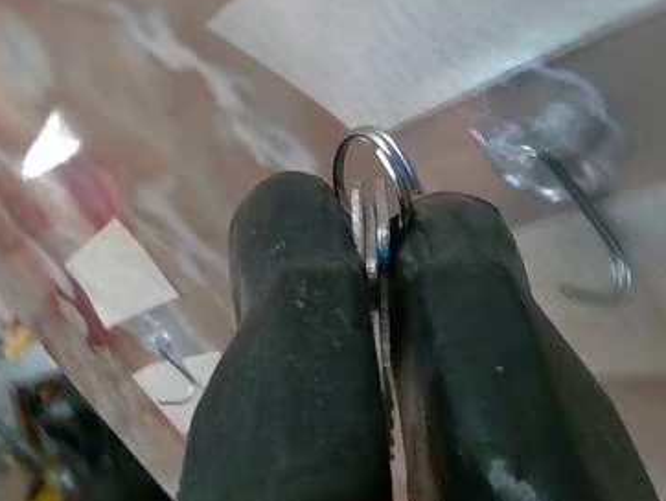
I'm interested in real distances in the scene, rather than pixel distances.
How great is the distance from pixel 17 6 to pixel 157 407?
0.214 m

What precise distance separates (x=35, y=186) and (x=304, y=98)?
0.175m

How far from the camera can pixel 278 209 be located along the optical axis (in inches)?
3.96

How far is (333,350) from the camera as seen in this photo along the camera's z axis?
6.8cm

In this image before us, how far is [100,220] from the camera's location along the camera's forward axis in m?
0.258

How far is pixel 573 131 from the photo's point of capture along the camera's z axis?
0.108 m

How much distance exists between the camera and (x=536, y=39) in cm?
10.2

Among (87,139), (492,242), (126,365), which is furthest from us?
(126,365)

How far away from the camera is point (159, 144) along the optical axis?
0.639ft

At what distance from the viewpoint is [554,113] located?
4.25 inches

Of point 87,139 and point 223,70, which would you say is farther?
point 87,139

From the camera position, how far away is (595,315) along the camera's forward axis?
12.9cm

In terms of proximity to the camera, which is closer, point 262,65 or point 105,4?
point 262,65

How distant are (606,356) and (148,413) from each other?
292 mm

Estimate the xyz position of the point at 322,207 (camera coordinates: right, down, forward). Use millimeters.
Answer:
(-1, -6, 101)

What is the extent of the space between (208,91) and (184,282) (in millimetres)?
94

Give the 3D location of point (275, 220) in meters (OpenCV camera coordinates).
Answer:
(-0.008, -0.004, 0.098)
